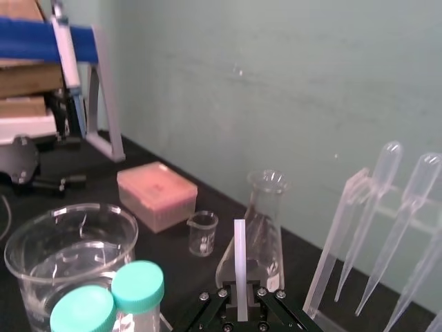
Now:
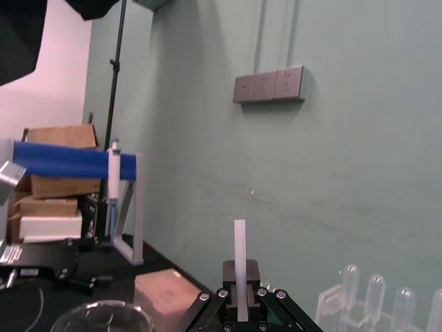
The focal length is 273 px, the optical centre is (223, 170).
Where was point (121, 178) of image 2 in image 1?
[79, 60]
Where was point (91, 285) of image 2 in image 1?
[61, 187]
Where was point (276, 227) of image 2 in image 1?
[268, 111]
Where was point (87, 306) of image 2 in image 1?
[54, 213]
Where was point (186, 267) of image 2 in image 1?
[173, 159]
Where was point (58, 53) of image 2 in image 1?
out of view
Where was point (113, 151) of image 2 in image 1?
[58, 20]
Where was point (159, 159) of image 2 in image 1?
[127, 41]
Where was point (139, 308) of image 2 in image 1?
[118, 210]
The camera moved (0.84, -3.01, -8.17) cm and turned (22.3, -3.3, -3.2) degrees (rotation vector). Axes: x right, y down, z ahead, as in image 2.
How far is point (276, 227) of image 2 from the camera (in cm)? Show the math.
Same point in image 1: (268, 111)
Lens distortion: small
With the camera's turn undone = (268, 111) rotated by (-22.3, 3.3, 3.2) degrees = (284, 222)
Disparity in x = 284 - 276 = 8 px, too small to triangulate
Depth ~ 81.5 cm
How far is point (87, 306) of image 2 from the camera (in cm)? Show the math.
Same point in image 1: (54, 213)
Lens distortion: small
With the camera's turn undone = (54, 213) rotated by (-22.3, 3.3, 3.2) degrees = (48, 321)
Disparity in x = 48 - 87 = -39 px
Pixels from centre = 48 - 223 = -175 px
Depth = (focal length * move right - pixels from centre * move ahead) / disparity = (273 * 0.84 - (-175) * (-8.17)) / (-39) = (229.32 - 1429.75) / (-39) = -1200.43 / (-39) = 30.8 cm
